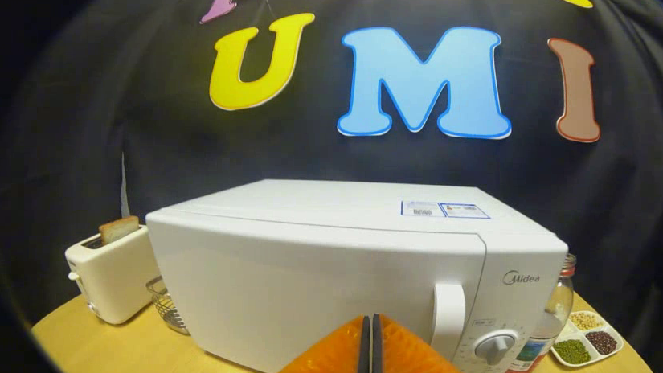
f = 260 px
[request] What distance separates the spot at pixel (442, 194) from the camera?
[reply] roughly 0.310m
[request] I wonder if the spot at pixel (351, 354) is further away from the camera than the spot at pixel (295, 63). Answer yes or no.
[reply] no
[request] Between the spot at pixel (291, 79) and the spot at pixel (416, 147), how far is it?
[reply] roughly 0.339m
[request] For this image, determine the depth of the spot at pixel (304, 77).
[reply] roughly 0.559m
[request] Verify: the spot at pixel (416, 147) has smaller depth from the camera than the spot at pixel (231, 244). Answer yes or no.
[reply] no
[request] Check: the spot at pixel (291, 79) nearer than 0.89m to camera? Answer yes or no.
[reply] yes
[request] Tell me how far it is between the spot at pixel (442, 194) and the spot at pixel (295, 63).
[reply] roughly 0.489m
[request] Distance, the spot at pixel (304, 77) to the spot at pixel (351, 354)?
[reply] roughly 0.601m
